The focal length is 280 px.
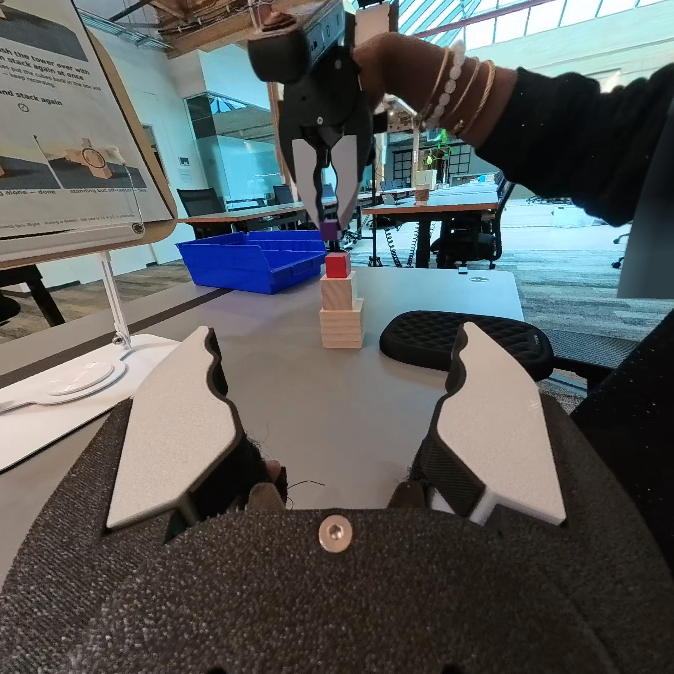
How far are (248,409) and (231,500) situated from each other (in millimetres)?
213

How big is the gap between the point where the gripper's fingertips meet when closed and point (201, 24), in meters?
5.985

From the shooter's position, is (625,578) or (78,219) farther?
(78,219)

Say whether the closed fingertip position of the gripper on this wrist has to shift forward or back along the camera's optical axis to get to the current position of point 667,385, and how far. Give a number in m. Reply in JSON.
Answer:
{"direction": "forward", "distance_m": 0.066}

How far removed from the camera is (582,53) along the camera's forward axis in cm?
461.2

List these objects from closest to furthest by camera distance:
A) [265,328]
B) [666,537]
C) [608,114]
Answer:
[666,537]
[608,114]
[265,328]

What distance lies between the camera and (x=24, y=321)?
268.9 cm

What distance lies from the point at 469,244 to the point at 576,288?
1.088m

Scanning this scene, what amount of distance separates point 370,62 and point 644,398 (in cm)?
38.4

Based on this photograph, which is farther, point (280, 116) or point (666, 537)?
point (280, 116)

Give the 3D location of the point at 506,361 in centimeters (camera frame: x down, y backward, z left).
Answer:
(0.8, -9.5, -5.7)

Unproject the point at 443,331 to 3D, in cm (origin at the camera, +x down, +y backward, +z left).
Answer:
(-0.6, -34.6, -13.0)

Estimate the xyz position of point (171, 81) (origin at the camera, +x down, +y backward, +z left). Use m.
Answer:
(-3.976, -4.409, 2.575)

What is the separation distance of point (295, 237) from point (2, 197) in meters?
0.545

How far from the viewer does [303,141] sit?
28.8cm

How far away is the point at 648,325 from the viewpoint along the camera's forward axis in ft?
5.676

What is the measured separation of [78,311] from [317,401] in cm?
364.3

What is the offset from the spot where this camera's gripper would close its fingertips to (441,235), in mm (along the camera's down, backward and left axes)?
(-810, -2140, -841)

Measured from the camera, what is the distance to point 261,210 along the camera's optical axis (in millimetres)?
2675

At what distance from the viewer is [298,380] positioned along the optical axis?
1.021ft

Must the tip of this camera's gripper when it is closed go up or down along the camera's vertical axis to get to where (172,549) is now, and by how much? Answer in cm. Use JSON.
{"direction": "down", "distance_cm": 4.5}

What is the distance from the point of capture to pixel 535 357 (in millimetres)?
280

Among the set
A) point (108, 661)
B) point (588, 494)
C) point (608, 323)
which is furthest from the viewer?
point (608, 323)

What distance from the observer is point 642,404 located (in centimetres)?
22.1

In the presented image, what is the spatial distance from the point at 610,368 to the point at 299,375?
0.380 metres

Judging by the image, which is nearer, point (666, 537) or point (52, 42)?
point (666, 537)

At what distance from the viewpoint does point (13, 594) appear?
0.047 m
